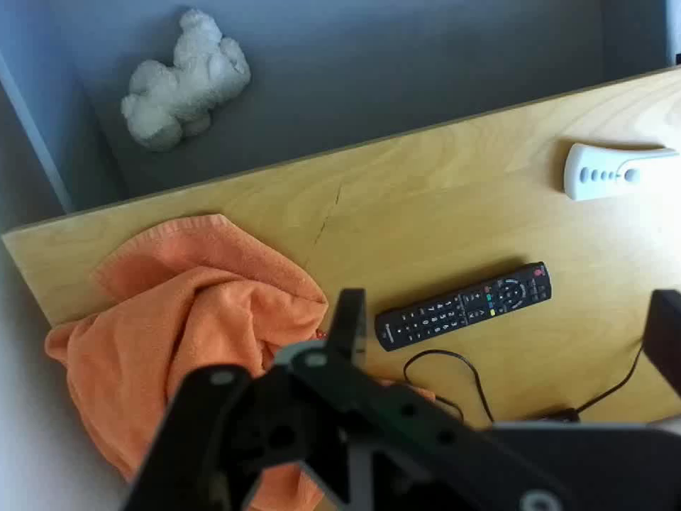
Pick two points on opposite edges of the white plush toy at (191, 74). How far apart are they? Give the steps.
Actual size: about 17.4 cm
Endpoints: (132, 137), (226, 38)
Apparent size = sqrt((226 - 132)^2 + (137 - 38)^2) = 137 px
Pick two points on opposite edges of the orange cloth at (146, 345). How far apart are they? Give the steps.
Actual size: about 25.6 cm
Endpoints: (74, 402), (272, 249)
Apparent size = sqrt((272 - 74)^2 + (402 - 249)^2) = 250 px
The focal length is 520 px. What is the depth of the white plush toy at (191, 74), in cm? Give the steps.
Depth = focal length * actual size / apparent size = 520 * 17.4 / 137 = 66.0 cm
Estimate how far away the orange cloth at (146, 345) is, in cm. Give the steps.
Depth = focal length * actual size / apparent size = 520 * 25.6 / 250 = 53.2 cm
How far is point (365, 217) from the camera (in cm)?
57.2
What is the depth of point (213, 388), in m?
0.103
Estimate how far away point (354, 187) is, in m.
0.557
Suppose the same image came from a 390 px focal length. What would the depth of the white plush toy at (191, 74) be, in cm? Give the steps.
Depth = focal length * actual size / apparent size = 390 * 17.4 / 137 = 49.5 cm
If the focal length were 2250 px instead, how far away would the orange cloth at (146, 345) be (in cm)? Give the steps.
Depth = focal length * actual size / apparent size = 2250 * 25.6 / 250 = 230.4 cm
